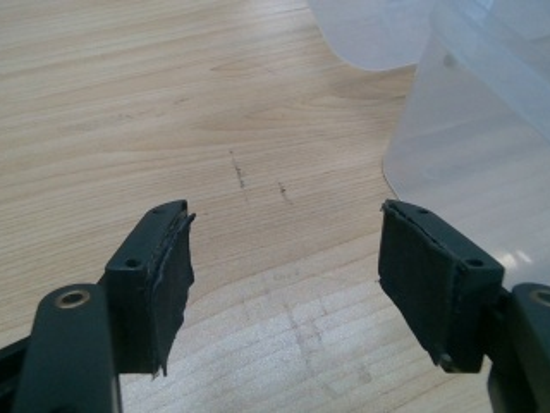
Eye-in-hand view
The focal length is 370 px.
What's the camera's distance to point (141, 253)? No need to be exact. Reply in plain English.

Roughly 7 cm from the viewpoint.

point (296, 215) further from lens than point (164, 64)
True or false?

False

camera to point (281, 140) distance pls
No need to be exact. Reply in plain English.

Estimated at 23 cm.

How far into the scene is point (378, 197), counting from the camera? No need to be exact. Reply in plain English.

It's about 21 cm away.

